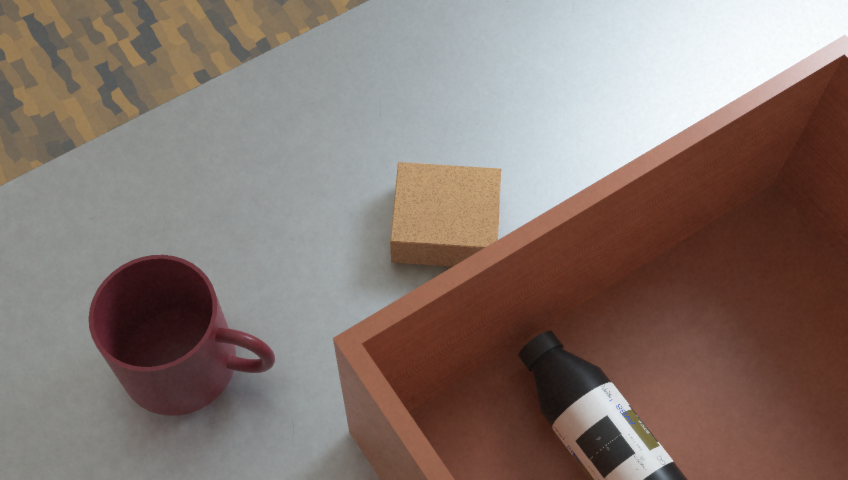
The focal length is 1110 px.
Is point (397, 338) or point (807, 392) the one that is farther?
point (807, 392)

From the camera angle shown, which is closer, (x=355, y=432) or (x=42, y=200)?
(x=355, y=432)

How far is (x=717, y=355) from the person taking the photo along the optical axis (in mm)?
814

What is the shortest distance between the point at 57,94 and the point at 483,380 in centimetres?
147.8

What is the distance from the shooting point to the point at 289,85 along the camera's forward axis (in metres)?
0.930

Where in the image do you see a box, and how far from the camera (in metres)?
(443, 213), 0.833 metres

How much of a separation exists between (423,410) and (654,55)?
0.373 m

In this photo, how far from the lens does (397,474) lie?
689mm

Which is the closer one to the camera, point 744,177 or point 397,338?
point 397,338

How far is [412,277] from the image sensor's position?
2.777 feet

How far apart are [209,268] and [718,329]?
385mm

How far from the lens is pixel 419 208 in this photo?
2.738ft

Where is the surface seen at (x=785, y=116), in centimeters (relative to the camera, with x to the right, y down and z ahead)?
(24.9, -8.5, 76.6)

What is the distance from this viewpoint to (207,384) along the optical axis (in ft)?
2.534

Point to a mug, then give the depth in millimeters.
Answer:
(165,327), 822 millimeters

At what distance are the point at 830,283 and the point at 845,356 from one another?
0.059 m

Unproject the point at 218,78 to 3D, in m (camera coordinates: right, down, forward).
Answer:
(-0.172, -0.135, 0.933)

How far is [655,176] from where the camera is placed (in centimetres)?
70.7

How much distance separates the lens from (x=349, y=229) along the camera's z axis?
0.866 metres
